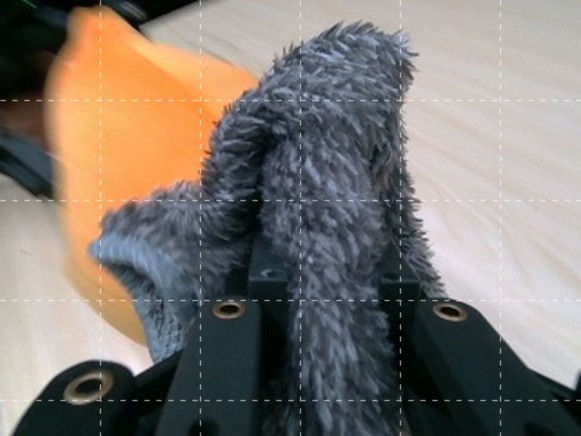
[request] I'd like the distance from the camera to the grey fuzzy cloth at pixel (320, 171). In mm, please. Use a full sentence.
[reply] Relative to the camera, the grey fuzzy cloth at pixel (320, 171) sits at a depth of 77 millimetres.
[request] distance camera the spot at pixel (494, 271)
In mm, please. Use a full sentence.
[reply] Looking through the camera, the spot at pixel (494, 271) is about 197 millimetres away.
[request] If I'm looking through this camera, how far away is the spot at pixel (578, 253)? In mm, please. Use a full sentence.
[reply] The distance between the lens and the spot at pixel (578, 253) is 197 millimetres.
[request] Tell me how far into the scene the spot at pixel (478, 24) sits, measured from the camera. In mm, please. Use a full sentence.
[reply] The estimated depth of the spot at pixel (478, 24) from the camera is 382 millimetres.
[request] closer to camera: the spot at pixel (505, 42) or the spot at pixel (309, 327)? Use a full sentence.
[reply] Of the spot at pixel (309, 327) and the spot at pixel (505, 42), the one nearer the lens is the spot at pixel (309, 327).
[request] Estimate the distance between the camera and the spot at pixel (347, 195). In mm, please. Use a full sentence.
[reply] From the viewpoint of this photo, the spot at pixel (347, 195) is 76 millimetres away.
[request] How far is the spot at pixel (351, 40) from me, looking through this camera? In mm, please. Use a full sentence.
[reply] The spot at pixel (351, 40) is at a depth of 86 millimetres.
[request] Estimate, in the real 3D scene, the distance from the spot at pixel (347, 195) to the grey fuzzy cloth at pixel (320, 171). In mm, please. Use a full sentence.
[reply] Going straight from the spot at pixel (347, 195) to the grey fuzzy cloth at pixel (320, 171) covers 7 millimetres.
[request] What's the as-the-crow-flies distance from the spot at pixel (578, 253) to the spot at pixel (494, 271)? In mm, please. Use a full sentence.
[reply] Measured point to point, the spot at pixel (578, 253) and the spot at pixel (494, 271) are 42 millimetres apart.
